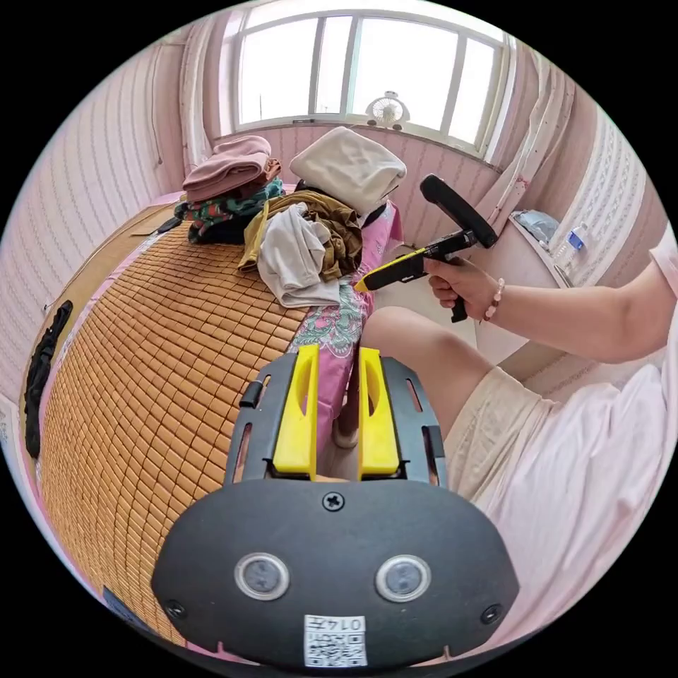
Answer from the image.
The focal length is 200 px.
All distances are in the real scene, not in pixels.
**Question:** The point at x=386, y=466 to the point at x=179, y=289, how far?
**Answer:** approx. 25.8 inches

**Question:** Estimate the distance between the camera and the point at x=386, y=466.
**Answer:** approx. 2.4 inches

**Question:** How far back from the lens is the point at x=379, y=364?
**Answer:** approx. 4.1 inches

